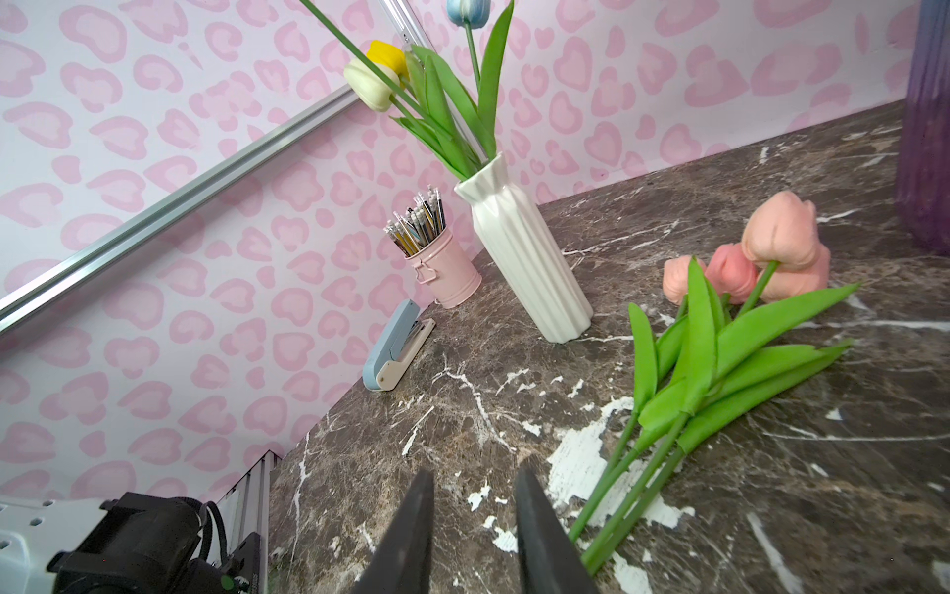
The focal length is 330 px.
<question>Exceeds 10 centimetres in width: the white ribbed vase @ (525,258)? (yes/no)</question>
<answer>No</answer>
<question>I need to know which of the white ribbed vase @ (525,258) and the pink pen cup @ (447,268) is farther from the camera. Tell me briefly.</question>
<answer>I'd go with the pink pen cup.</answer>
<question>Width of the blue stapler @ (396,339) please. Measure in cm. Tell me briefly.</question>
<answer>Approximately 6.3 centimetres.</answer>
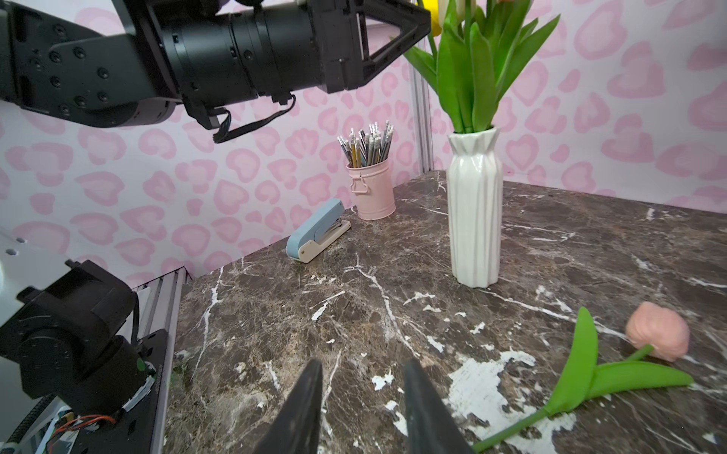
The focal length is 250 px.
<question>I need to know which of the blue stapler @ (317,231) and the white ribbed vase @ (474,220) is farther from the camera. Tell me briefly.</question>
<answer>I'd go with the blue stapler.</answer>
